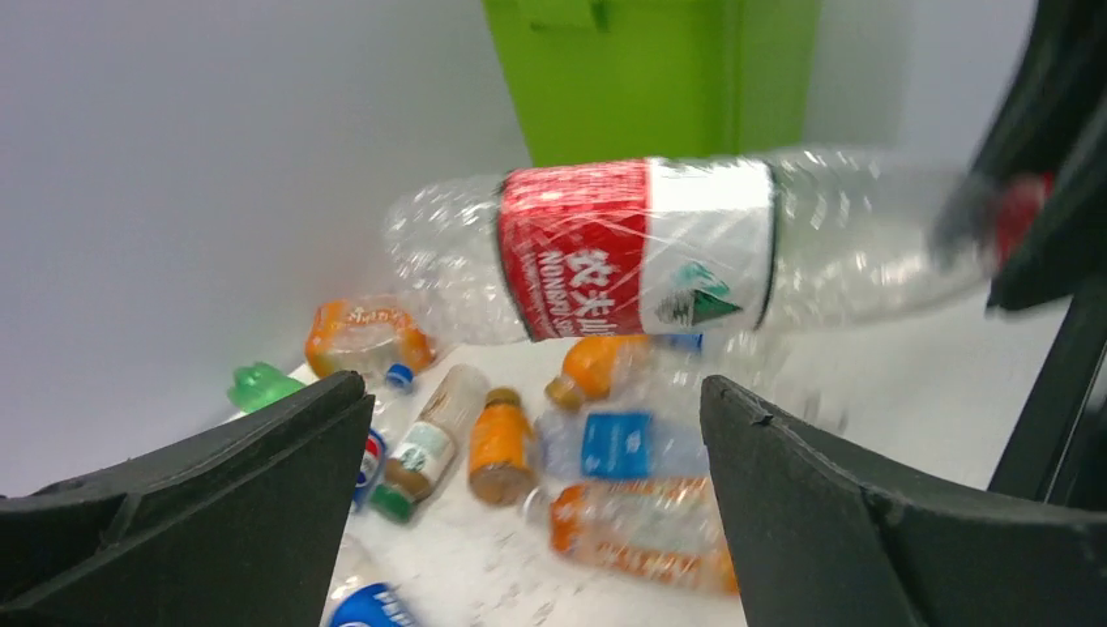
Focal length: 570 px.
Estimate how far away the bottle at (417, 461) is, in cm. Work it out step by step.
Actual span ≈ 17.3 cm
Opposite edges: (384, 515), (476, 369)
Span in pixels = √((476 − 384)² + (515 − 369)²) = 173 px
Distance = focal length × actual span ÷ span in pixels = 570 × 17.3 ÷ 173 = 57.0 cm
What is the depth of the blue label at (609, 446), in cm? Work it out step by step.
Actual span ≈ 6.3 cm
Opposite edges: (582, 446), (650, 446)
Span in pixels = 650 − 582 = 68 px
Distance = focal length × actual span ÷ span in pixels = 570 × 6.3 ÷ 68 = 52.8 cm
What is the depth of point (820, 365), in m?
0.577
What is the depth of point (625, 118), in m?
0.515
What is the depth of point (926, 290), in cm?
16.3
